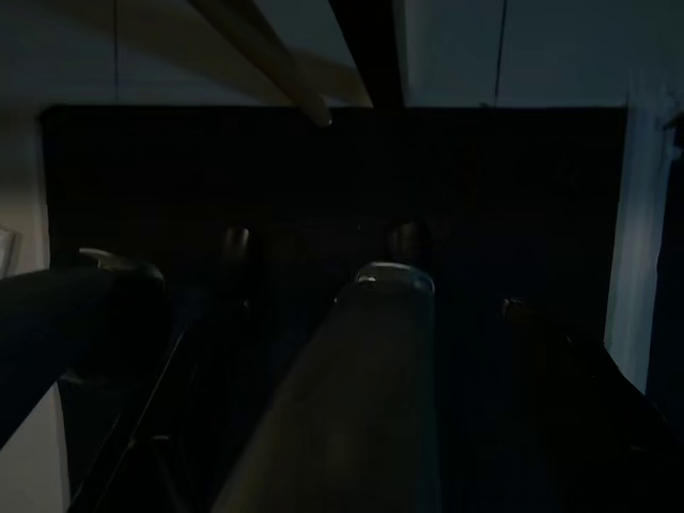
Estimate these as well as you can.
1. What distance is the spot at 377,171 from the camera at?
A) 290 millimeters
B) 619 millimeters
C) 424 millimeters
B
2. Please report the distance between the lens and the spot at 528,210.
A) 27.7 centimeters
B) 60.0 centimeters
B
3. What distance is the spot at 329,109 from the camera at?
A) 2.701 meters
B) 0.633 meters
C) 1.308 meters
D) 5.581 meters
B
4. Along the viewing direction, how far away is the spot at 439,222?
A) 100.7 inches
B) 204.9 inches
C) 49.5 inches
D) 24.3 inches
D
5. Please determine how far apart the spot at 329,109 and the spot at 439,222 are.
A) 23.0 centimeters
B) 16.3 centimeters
A
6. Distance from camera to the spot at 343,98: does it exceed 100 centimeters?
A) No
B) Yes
A
